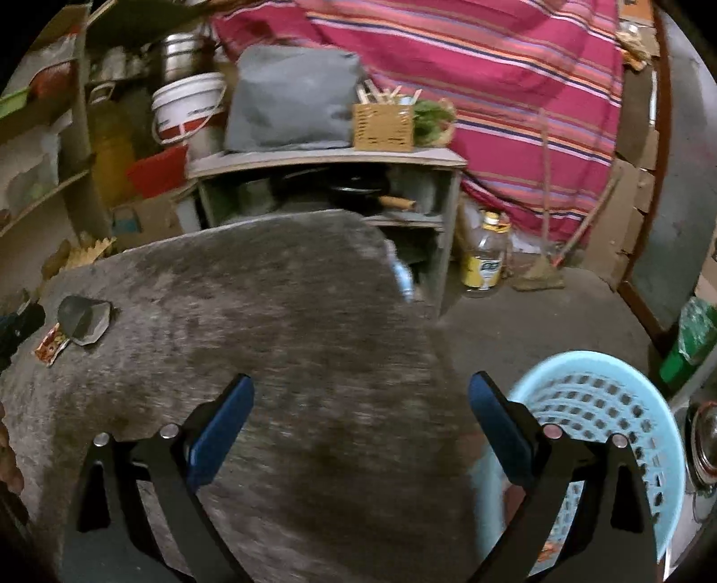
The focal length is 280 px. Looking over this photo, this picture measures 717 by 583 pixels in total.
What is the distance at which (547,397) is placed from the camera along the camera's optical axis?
21.3 centimetres

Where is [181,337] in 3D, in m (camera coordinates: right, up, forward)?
(-0.177, -0.043, 0.231)

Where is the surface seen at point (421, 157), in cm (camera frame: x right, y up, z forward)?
(15.0, 33.6, 60.5)

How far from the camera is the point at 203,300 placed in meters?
0.274

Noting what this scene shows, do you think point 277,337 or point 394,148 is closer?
point 277,337

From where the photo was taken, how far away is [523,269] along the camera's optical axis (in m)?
1.106

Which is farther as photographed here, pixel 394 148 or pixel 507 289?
pixel 507 289

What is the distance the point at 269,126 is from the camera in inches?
26.57

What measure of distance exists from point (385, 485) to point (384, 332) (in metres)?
0.126

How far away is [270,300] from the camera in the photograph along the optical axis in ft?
0.882

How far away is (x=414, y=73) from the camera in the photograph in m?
0.737

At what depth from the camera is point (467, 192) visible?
1044 millimetres

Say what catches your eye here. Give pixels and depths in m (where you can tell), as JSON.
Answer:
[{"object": "green bag", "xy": [690, 341]}, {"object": "plastic bottle", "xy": [486, 260], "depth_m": 0.934}, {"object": "wicker box", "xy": [383, 121], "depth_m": 0.592}, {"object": "light blue perforated basket", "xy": [596, 413]}]

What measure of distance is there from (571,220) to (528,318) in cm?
62.2

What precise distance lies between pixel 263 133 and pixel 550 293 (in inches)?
51.23

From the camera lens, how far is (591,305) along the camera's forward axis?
3.182 feet

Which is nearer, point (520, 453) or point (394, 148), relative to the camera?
point (520, 453)

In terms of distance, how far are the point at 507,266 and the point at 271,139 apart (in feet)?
3.458
